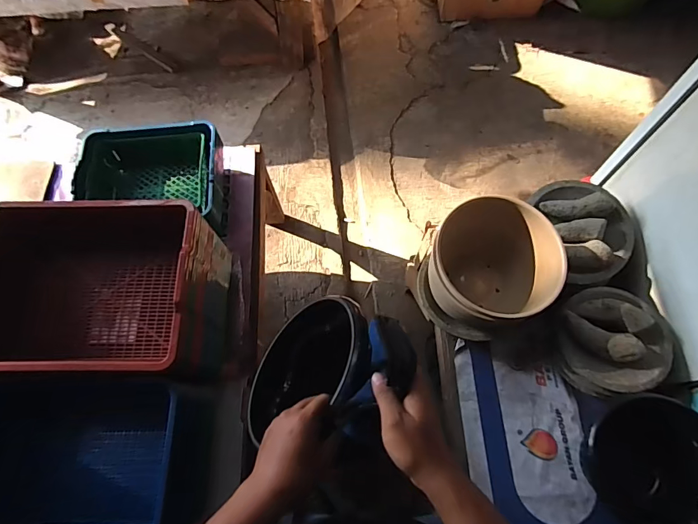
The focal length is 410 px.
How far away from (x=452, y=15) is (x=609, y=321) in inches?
60.06

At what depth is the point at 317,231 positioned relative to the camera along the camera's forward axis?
60.24 inches

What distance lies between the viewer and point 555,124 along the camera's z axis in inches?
64.12

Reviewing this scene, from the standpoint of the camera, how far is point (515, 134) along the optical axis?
1.640 m

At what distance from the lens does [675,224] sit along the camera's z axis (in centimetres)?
80.0

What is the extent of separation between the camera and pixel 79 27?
1841 millimetres

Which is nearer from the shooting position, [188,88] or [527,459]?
[527,459]

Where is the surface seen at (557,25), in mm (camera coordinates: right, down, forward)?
(900, -1017, 1780)

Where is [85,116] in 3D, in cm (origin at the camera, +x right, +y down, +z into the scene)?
(-109.5, -60.3, 173.0)

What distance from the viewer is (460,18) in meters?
1.777

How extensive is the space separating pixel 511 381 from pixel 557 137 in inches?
44.53

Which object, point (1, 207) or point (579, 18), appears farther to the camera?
point (579, 18)

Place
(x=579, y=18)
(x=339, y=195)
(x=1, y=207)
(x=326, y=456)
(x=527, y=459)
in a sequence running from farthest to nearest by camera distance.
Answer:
1. (x=579, y=18)
2. (x=339, y=195)
3. (x=527, y=459)
4. (x=1, y=207)
5. (x=326, y=456)

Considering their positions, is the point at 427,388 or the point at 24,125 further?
the point at 24,125

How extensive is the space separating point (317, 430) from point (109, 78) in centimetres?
196.4

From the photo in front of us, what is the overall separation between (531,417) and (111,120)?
1.853 m

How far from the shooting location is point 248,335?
1.001 meters

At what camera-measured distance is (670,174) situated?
793 millimetres

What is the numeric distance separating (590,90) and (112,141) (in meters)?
1.703

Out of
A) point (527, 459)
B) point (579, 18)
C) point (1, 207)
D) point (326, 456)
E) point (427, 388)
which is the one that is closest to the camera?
point (326, 456)

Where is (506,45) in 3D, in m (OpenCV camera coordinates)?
(0.673, -0.923, 1.767)

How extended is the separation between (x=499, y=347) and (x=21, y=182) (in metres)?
1.286

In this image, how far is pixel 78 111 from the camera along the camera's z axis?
69.11 inches
